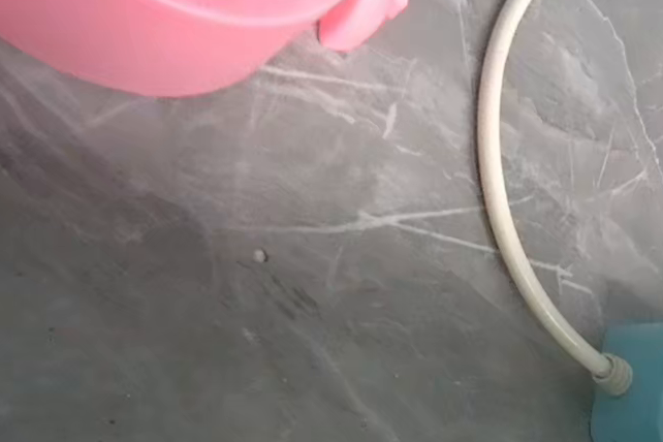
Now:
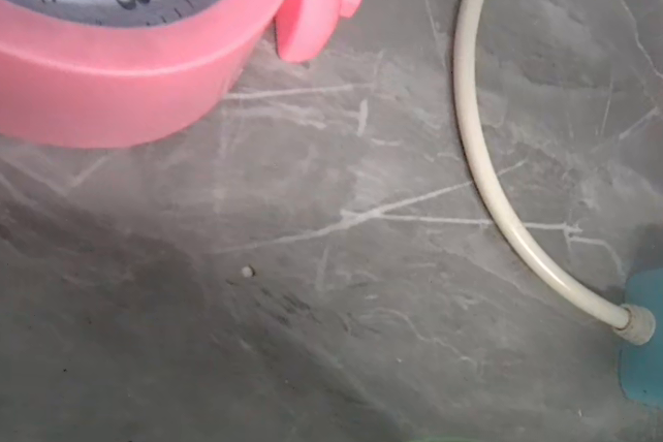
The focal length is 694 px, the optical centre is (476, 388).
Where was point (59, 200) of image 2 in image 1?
[72, 138]
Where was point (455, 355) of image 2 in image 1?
[449, 378]
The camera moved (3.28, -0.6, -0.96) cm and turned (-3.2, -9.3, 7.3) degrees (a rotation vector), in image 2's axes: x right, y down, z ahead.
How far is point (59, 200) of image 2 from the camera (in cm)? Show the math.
Same point in image 1: (72, 138)
Lens distortion: small, but non-square pixels can throw off triangulation
Depth by eye ≈ 16.6 cm
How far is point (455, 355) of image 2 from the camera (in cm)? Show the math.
Same point in image 1: (449, 378)
Lens distortion: small
Without the rotation = (449, 378) rotated by (3.2, 9.3, -7.3) degrees = (558, 335)
Shift in x = 558 − 455 = 103 px
Pixels from centre = 558 − 476 = 82 px
Depth = (focal length × move right − pixels from centre × move ahead) / shift = (694 × 3.28 − 82 × (-0.96)) / 103 = (2276.32 − (-78.72)) / 103 = 2355.04 / 103 = 22.9 cm
